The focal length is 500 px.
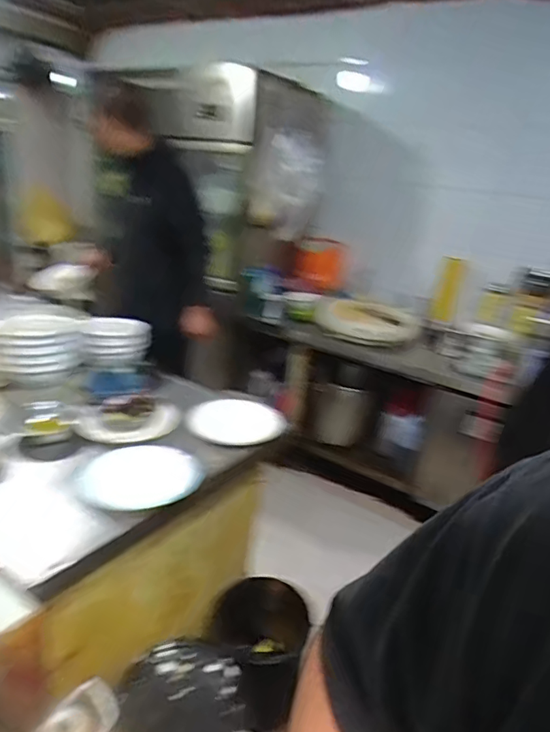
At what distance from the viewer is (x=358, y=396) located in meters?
2.45

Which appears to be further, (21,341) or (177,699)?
(21,341)

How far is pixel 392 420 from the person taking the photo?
2467 millimetres

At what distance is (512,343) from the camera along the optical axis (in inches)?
89.31

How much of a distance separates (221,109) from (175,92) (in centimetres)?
22.8

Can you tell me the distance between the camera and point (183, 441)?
1.36 metres

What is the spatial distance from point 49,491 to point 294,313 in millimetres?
1619

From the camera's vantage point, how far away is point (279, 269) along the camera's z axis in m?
2.93

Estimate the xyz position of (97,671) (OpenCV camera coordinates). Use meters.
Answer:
(-0.436, 0.751, 1.238)

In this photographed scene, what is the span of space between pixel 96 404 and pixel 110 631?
0.58m

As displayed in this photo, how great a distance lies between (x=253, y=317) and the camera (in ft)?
8.74

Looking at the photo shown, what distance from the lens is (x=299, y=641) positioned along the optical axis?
1.56m

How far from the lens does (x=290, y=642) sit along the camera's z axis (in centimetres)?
157.5

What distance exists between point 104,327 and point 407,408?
1.42 m

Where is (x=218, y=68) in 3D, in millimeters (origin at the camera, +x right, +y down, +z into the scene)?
(-248, -1304, 2204)

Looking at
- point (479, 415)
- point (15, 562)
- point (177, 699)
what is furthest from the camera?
point (479, 415)

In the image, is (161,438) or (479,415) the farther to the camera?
(479,415)

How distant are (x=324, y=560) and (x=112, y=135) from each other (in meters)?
2.01

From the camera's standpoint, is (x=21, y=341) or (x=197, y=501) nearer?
(x=197, y=501)

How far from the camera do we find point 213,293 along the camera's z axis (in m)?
2.79

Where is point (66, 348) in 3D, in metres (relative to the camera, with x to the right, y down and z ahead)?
(-0.645, -0.056, 1.560)

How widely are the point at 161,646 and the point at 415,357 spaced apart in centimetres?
148.1

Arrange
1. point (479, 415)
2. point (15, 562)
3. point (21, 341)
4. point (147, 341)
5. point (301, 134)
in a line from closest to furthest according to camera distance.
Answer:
point (15, 562)
point (21, 341)
point (147, 341)
point (479, 415)
point (301, 134)
